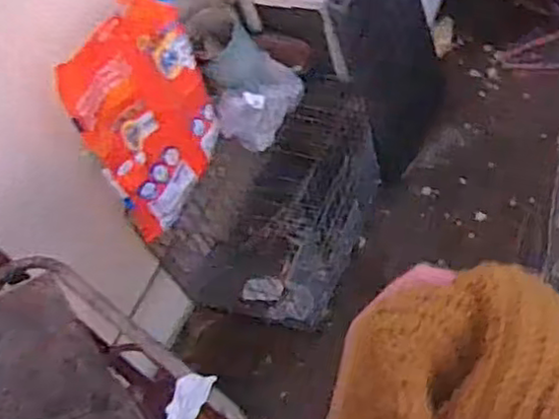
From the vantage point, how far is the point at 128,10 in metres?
1.283

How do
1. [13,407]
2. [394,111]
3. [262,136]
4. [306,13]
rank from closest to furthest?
[13,407] → [262,136] → [306,13] → [394,111]

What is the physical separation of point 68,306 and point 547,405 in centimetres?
92.5

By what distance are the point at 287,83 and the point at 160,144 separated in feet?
1.016

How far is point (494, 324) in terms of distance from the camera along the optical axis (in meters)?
0.295

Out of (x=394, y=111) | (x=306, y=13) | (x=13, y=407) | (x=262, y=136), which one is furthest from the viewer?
(x=394, y=111)

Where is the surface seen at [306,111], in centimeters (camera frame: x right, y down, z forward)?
(7.3, -22.6, 162.6)

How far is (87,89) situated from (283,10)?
22.70 inches

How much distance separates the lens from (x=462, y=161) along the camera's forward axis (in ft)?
6.250

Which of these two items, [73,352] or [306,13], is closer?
[73,352]

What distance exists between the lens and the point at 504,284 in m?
0.309

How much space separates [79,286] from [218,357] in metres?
0.705

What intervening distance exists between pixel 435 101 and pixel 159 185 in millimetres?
1027

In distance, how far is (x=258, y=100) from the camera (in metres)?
1.471

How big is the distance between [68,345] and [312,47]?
34.99 inches

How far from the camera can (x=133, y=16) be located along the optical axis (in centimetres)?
129.1

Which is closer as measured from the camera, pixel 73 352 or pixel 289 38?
pixel 73 352

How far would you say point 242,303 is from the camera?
1.690m

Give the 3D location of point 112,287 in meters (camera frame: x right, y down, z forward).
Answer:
(-0.345, 0.177, 1.563)

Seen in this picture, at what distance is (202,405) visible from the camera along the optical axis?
2.947ft

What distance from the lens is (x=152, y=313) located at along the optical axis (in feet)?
5.567

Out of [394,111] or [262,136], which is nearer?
[262,136]

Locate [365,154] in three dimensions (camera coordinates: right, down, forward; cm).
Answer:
(21.7, -13.5, 166.2)
